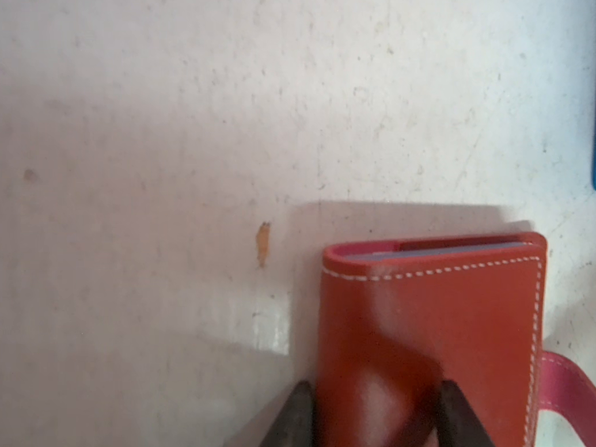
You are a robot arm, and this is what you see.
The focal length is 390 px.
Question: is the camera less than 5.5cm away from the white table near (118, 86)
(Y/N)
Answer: N.

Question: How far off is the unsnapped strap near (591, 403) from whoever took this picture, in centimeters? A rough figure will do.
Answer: 11

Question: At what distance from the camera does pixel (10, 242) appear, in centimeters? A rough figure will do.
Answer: 8

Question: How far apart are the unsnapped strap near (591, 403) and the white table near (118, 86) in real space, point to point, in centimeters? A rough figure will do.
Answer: 15

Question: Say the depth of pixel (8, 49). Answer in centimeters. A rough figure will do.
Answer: 7

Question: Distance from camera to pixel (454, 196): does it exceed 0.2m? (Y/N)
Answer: N.

